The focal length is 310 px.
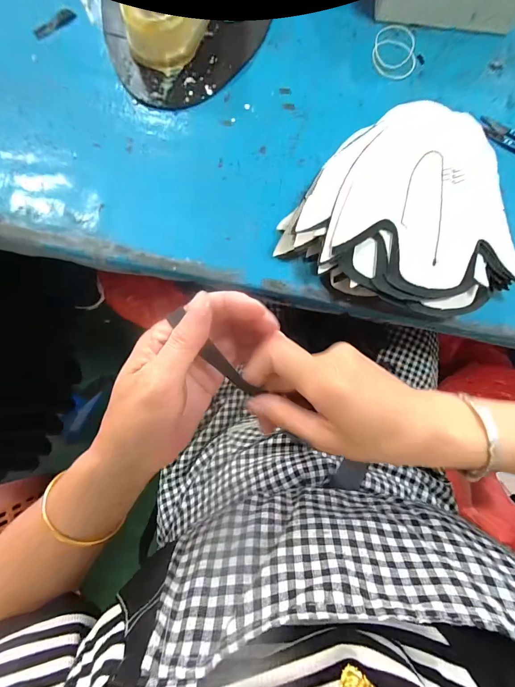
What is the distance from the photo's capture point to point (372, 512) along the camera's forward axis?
0.219 meters

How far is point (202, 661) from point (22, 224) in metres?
0.414

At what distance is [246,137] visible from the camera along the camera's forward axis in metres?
0.368

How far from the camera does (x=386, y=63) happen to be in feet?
1.268

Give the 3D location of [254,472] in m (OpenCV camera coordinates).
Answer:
(-0.003, 0.129, 0.312)

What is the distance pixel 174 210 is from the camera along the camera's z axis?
35.2 cm

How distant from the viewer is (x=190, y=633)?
0.165 metres

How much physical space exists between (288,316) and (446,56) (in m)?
0.382

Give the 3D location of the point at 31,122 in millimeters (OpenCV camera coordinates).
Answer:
(-260, -255, 360)

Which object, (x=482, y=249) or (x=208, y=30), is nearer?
(x=482, y=249)

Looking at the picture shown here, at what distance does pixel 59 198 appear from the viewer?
34.7 cm

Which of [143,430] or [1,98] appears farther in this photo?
[1,98]

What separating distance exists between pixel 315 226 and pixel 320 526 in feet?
0.829

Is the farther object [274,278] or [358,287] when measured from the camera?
[274,278]

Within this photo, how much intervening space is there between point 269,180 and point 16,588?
1.454 ft

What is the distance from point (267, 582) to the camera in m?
0.174

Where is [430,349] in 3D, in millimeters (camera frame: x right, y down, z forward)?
(255, 10, 458)

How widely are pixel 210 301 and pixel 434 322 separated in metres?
0.284

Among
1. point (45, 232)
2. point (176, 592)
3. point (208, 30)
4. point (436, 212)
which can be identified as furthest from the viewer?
point (208, 30)

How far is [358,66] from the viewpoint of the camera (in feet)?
1.262

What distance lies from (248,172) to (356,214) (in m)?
0.144

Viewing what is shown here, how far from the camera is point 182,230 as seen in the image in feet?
1.147

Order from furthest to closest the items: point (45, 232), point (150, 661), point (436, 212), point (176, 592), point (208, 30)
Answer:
point (208, 30)
point (45, 232)
point (436, 212)
point (176, 592)
point (150, 661)
